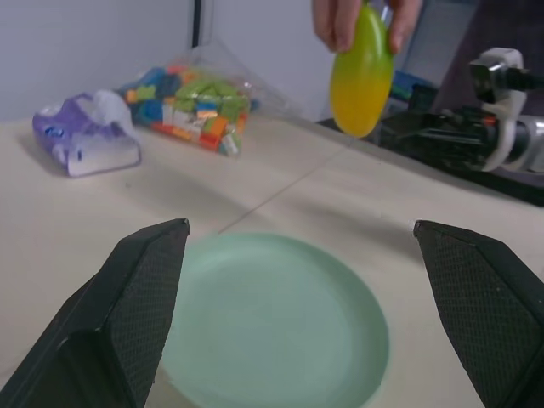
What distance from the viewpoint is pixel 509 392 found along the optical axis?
2.45 inches

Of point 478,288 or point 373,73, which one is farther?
point 373,73

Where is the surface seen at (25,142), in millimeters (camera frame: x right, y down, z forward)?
(-340, -88, 458)

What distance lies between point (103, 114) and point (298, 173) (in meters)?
0.30

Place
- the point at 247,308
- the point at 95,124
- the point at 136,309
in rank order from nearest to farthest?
1. the point at 136,309
2. the point at 247,308
3. the point at 95,124

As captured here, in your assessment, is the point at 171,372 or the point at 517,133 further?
the point at 517,133

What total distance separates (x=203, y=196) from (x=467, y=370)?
388mm

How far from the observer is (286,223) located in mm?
422

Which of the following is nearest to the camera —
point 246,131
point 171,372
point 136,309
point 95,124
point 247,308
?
point 136,309

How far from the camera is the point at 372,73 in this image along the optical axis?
11.59 inches

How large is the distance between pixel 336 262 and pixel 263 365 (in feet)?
0.41

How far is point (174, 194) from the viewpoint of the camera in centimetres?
42.8

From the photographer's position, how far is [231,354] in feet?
0.81

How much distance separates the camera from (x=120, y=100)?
48.8cm

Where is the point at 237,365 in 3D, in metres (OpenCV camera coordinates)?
(-0.025, 0.115, 0.241)

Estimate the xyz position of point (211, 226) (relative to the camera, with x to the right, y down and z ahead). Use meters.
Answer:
(-0.070, 0.024, 0.387)

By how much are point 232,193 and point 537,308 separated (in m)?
0.42

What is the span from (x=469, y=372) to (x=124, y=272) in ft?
0.26

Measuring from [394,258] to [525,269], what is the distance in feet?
1.13

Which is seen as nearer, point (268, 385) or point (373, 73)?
point (268, 385)

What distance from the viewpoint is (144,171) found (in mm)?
460

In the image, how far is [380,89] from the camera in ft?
0.99

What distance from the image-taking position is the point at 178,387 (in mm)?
208
